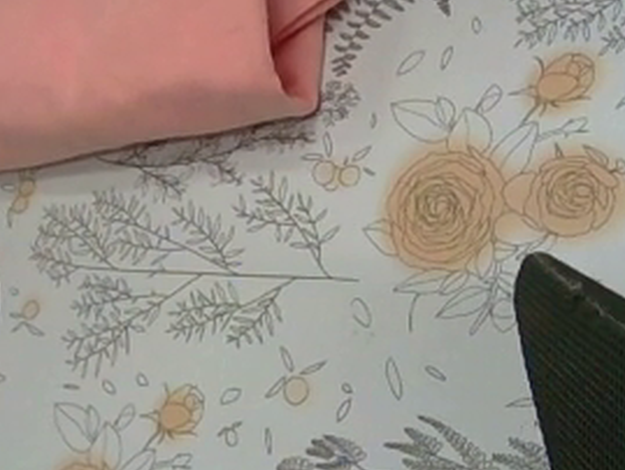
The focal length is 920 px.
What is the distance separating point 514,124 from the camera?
0.298 m

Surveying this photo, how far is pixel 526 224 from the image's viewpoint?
0.287 m

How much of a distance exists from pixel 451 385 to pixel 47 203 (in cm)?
19.9

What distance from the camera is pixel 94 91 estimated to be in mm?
341

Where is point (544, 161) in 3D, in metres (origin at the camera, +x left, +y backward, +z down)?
(-0.073, -0.290, -0.023)

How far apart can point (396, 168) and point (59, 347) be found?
153 millimetres

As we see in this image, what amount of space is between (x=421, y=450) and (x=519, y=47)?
134 millimetres

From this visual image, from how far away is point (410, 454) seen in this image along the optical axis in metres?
0.282

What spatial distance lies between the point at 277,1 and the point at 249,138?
2.09 inches

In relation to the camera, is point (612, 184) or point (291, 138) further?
point (291, 138)

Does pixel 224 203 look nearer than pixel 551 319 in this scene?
No

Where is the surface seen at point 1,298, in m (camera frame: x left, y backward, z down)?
(0.133, -0.386, 0.027)

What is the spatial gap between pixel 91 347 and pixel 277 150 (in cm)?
10.5

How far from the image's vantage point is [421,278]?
0.977 feet

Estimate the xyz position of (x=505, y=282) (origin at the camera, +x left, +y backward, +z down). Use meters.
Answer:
(-0.059, -0.285, 0.014)

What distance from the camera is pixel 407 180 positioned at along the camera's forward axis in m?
0.311

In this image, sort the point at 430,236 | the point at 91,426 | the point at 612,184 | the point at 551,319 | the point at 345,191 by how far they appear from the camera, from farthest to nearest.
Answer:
1. the point at 91,426
2. the point at 345,191
3. the point at 430,236
4. the point at 612,184
5. the point at 551,319

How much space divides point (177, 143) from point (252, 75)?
0.223 feet

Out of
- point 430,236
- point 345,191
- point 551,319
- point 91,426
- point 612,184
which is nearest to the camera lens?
point 551,319

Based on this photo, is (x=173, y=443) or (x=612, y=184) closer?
(x=612, y=184)

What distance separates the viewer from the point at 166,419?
32.8cm

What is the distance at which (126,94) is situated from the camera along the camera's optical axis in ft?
1.096

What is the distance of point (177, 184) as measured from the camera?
1.177 ft
